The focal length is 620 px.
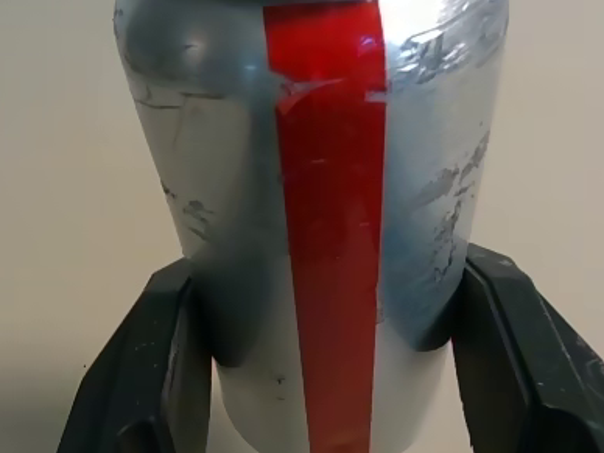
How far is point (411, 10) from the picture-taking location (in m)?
0.068

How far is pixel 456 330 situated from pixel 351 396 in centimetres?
2.4

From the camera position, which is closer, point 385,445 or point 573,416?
point 573,416

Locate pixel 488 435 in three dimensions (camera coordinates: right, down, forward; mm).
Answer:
(29, 32, 94)

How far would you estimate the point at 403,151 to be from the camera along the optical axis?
3.00 inches

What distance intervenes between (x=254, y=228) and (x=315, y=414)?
43mm

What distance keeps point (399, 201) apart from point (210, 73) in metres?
0.029

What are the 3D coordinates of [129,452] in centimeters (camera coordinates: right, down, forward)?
(-2.2, 2.9, 7.7)

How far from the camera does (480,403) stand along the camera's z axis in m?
0.098

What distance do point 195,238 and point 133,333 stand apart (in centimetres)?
1.7

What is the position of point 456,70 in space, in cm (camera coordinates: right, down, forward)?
(1.8, -1.8, 7.3)

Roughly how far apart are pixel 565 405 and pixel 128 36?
0.234ft

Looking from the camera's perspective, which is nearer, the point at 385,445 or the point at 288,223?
the point at 288,223

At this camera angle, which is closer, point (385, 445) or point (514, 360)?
point (514, 360)

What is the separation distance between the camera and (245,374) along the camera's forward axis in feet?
0.360

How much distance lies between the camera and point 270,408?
113 mm

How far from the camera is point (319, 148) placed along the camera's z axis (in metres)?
0.073

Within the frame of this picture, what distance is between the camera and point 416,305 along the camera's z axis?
9.8 centimetres

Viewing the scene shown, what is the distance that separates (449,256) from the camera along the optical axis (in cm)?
9.6

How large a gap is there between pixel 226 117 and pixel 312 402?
0.057 metres

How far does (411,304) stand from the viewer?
97mm
